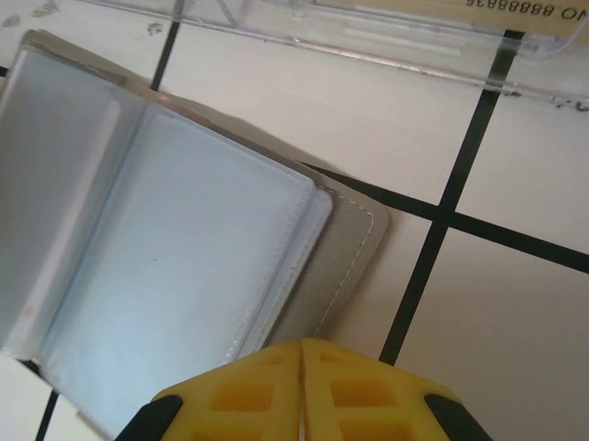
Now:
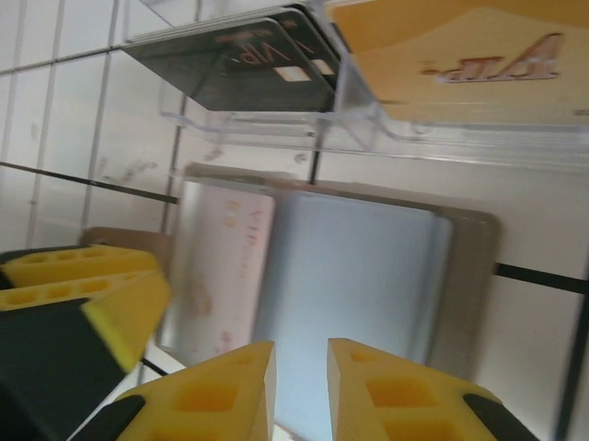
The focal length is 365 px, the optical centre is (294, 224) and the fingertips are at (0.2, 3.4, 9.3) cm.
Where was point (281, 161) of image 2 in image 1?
[130, 33]
